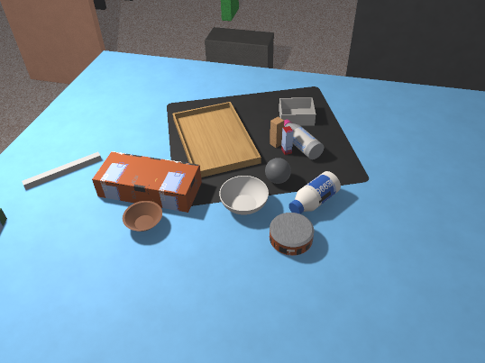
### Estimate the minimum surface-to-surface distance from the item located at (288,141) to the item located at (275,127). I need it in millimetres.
About 13 mm

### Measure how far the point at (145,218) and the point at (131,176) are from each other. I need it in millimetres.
About 95 mm

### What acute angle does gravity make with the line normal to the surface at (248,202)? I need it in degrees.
About 0 degrees

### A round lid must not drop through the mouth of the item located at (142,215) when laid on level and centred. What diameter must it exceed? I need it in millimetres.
About 71 mm

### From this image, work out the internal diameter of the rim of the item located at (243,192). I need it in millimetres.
About 99 mm

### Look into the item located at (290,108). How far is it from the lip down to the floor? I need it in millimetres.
About 34 mm

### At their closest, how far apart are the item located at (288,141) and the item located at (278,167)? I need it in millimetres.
About 59 mm

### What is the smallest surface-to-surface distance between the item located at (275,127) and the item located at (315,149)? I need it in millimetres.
About 9 mm

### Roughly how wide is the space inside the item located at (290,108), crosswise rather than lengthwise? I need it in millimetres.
About 71 mm

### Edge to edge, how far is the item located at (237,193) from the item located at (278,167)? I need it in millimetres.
About 28 mm

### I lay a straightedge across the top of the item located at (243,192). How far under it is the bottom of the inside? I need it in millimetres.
About 34 mm

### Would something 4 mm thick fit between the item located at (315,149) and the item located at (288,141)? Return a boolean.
True

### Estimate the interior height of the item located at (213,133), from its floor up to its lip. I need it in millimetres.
About 16 mm

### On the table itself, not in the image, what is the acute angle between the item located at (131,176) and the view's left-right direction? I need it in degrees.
About 14 degrees

